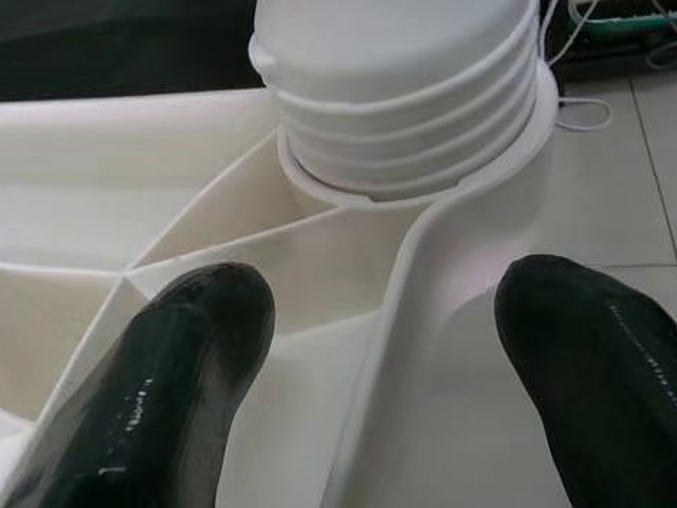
(1) Which is closer to where the photo was taken from, the point at (584,279) or the point at (130,276)?
Solution: the point at (584,279)
(2) Depth estimate for the point at (407,140), please.
Solution: about 120 millimetres
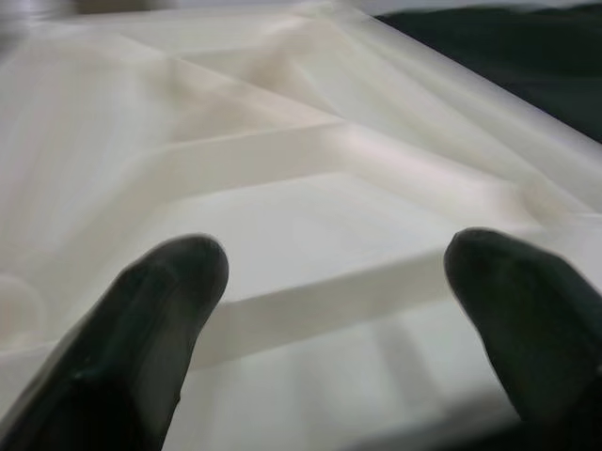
(3) Which is closer to where the photo was taken from, the point at (209,244) or the point at (526,356)?
Solution: the point at (526,356)
(4) Depth estimate for the point at (314,130), please.
Solution: about 215 millimetres
